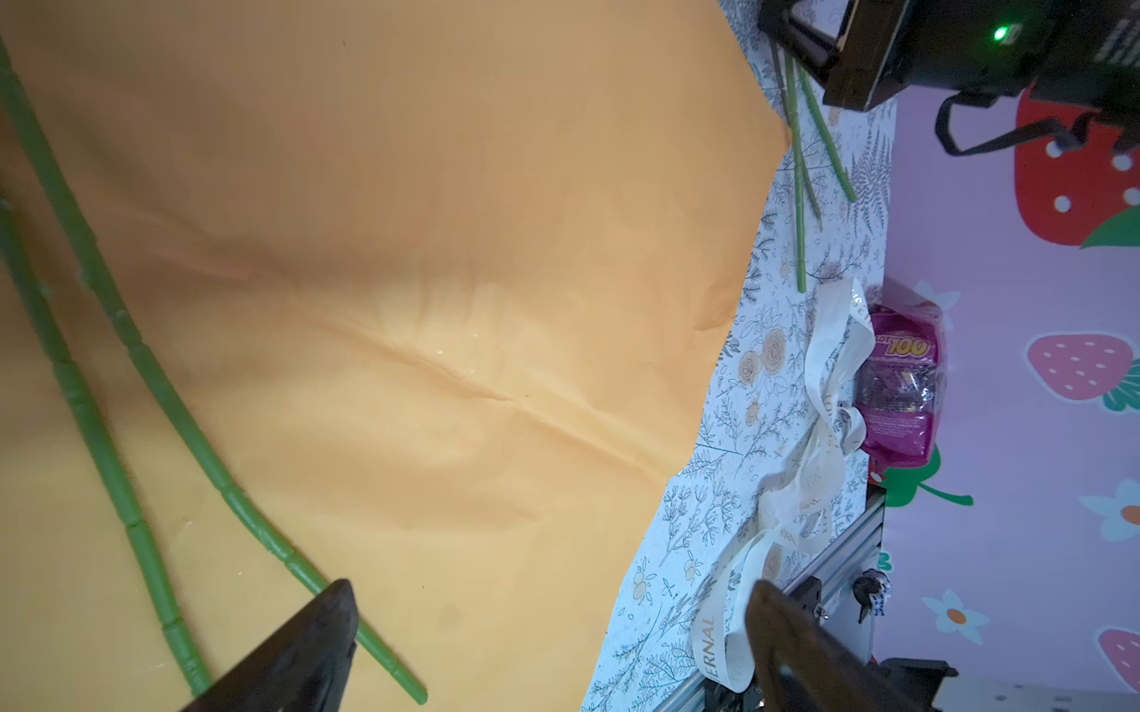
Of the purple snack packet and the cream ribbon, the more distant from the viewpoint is the purple snack packet.
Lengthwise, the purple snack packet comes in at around 6.2 inches.
